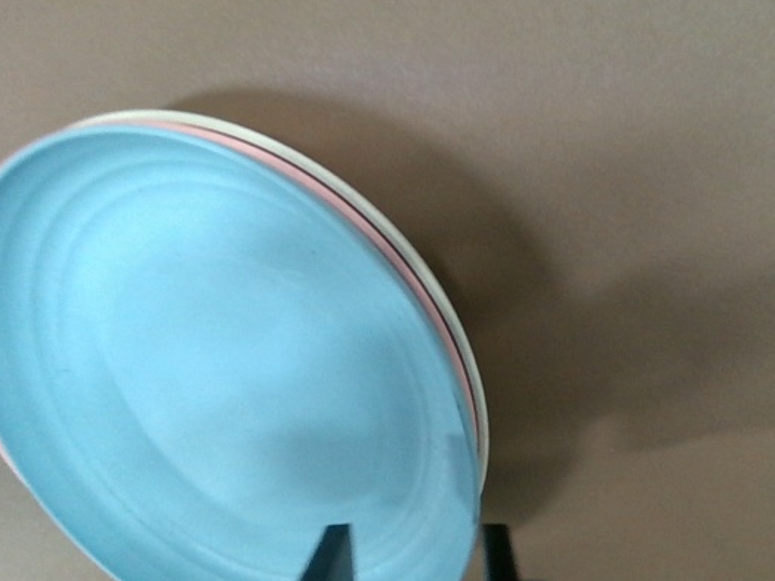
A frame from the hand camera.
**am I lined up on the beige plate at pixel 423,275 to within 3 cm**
No.

